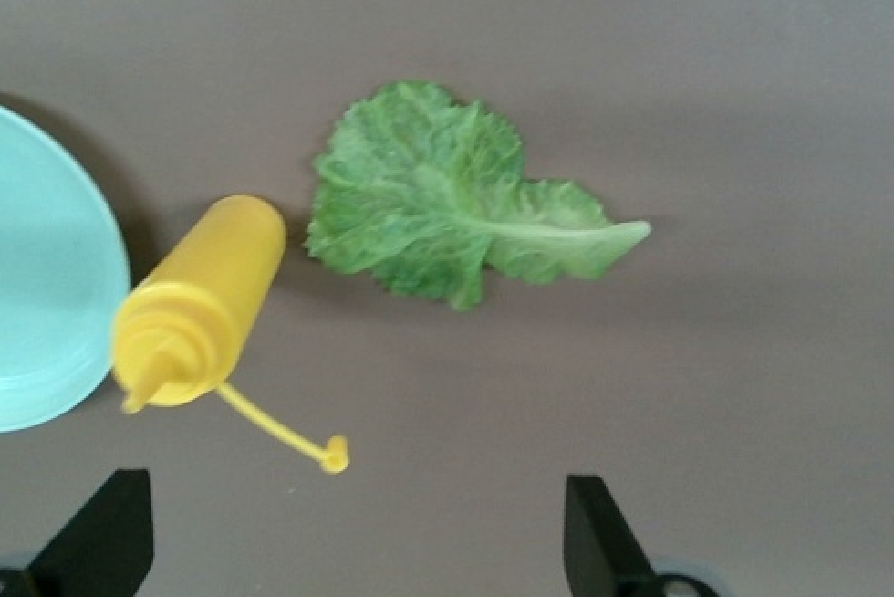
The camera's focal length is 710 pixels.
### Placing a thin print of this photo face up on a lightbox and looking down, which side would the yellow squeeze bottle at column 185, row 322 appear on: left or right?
left

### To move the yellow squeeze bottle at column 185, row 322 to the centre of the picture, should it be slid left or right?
right

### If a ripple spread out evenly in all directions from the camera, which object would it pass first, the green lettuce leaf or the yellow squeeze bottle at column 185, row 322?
the yellow squeeze bottle

